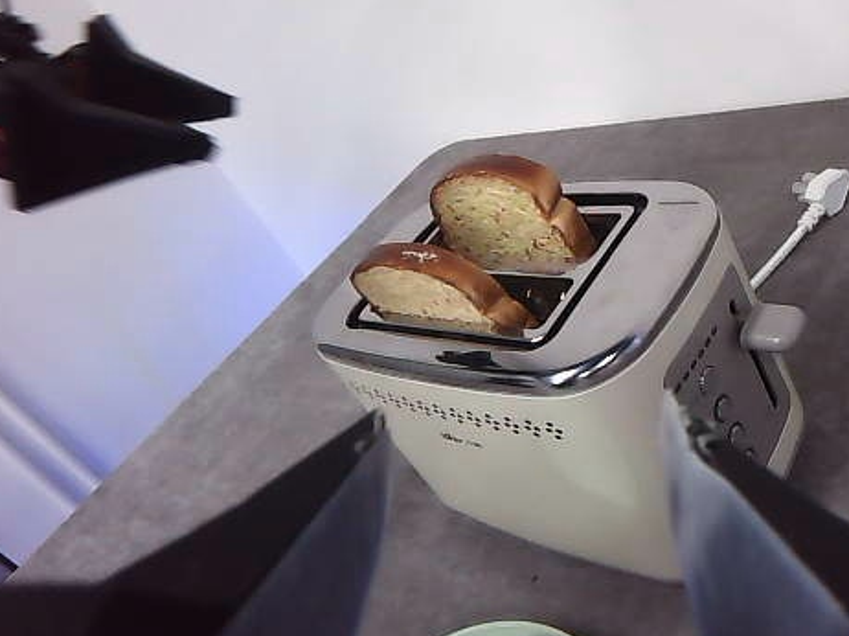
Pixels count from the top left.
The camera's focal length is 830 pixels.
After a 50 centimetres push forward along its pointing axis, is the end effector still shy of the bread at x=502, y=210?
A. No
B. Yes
A
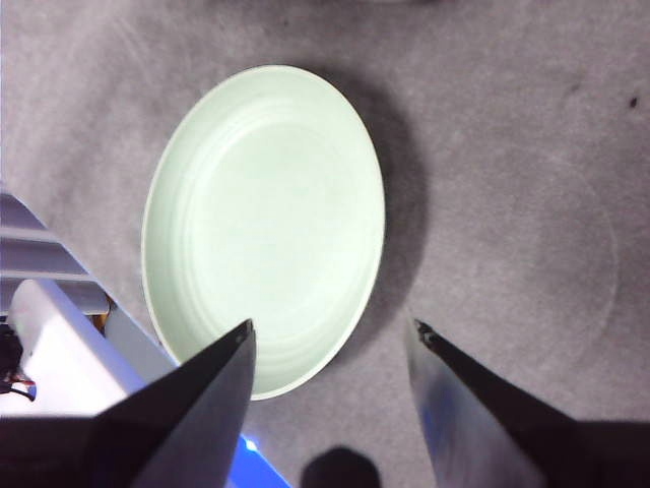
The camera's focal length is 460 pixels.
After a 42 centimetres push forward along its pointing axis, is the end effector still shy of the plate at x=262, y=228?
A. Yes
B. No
B
